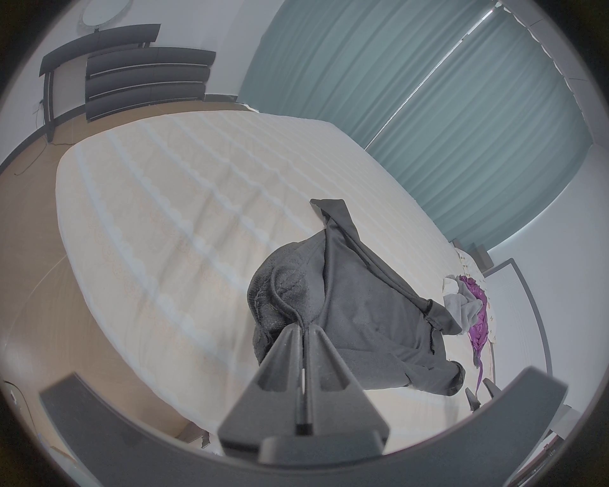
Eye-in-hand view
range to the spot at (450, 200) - 46.7 inches
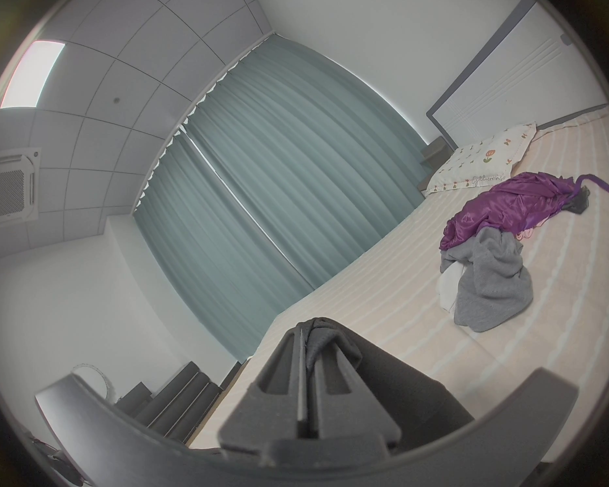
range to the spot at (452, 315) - 10.8 inches
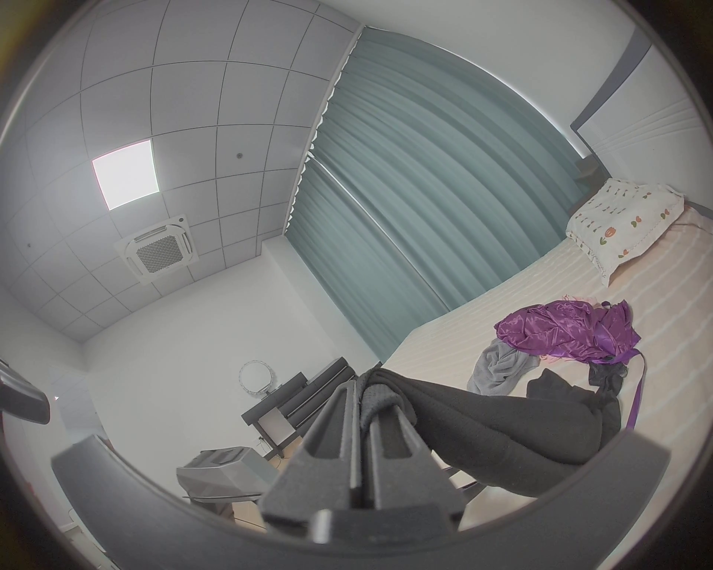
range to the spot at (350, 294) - 111.8 inches
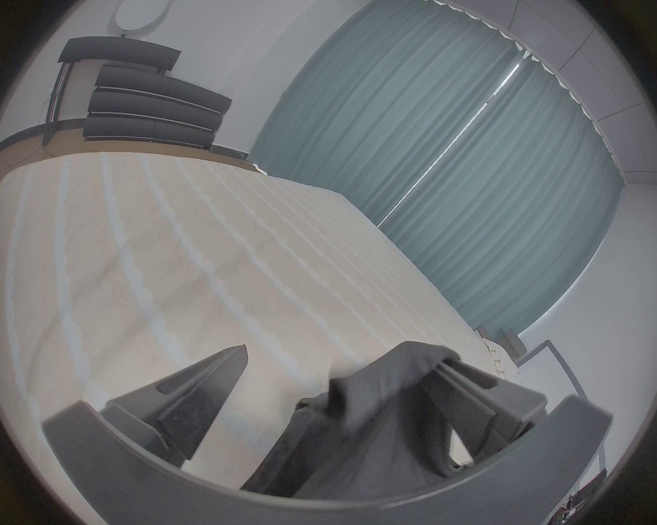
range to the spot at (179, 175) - 10.0 inches
